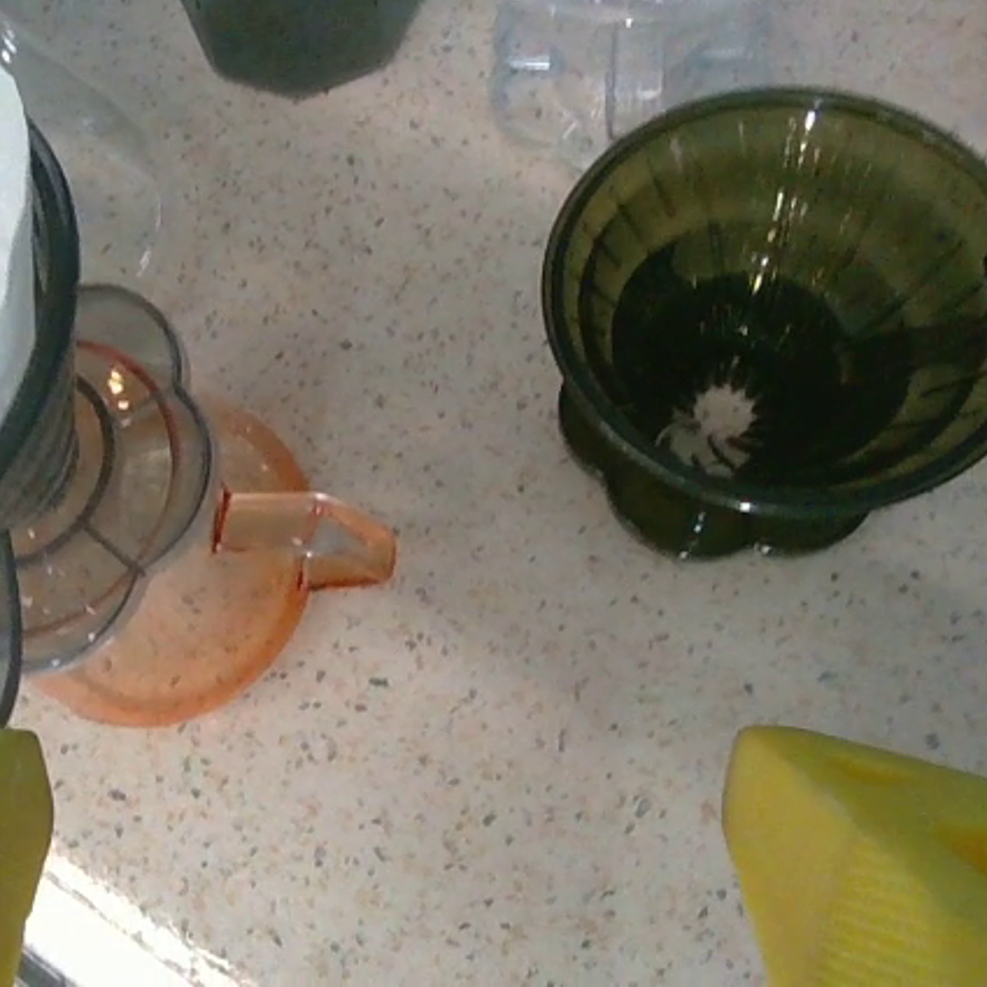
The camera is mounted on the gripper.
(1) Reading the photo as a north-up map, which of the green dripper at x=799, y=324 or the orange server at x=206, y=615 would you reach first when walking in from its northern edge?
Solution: the green dripper
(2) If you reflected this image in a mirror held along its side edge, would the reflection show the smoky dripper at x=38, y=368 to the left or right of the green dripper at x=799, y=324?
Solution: right
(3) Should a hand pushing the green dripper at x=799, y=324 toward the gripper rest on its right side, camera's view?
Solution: yes
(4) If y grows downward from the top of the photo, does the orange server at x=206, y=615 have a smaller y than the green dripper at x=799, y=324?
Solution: no
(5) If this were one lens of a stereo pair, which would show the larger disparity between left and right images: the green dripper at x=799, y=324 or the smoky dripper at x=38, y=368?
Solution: the smoky dripper
